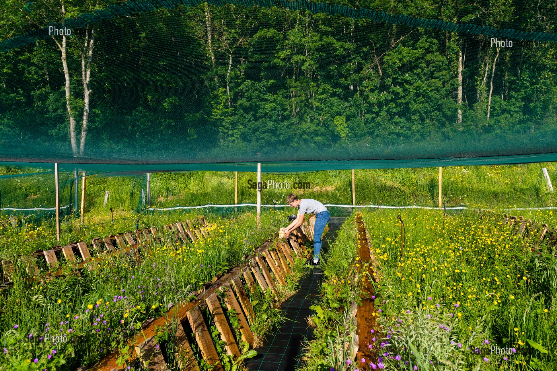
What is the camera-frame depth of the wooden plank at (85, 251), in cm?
486.3
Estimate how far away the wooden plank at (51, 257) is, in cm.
448.8
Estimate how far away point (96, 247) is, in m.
5.230
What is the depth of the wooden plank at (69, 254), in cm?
467.2
